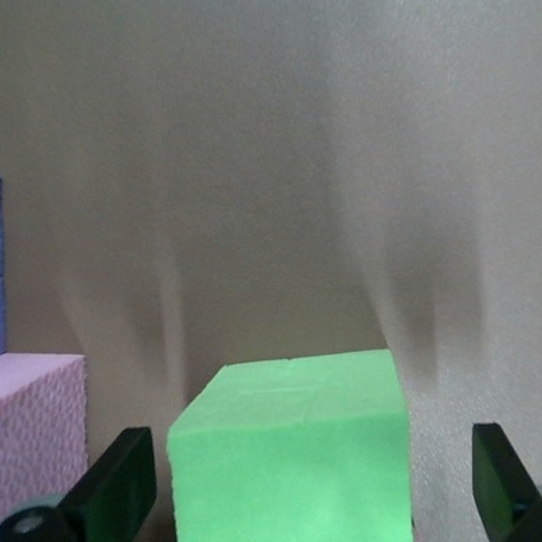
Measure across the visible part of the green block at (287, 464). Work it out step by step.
Actual span ≈ 5.4 cm
Edges: (171, 469), (409, 459)
Span in the image = √((409 - 171)² + (469 - 459)²) = 238 px
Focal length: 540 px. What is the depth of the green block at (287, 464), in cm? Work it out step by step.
Distance = focal length · actual span / span in the image = 540 · 5.4 / 238 = 12.3 cm
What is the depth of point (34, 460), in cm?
15.8
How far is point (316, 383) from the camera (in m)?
0.153
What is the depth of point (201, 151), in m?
0.184
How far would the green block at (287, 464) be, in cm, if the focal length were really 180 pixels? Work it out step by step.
Distance = focal length · actual span / span in the image = 180 · 5.4 / 238 = 4.1 cm
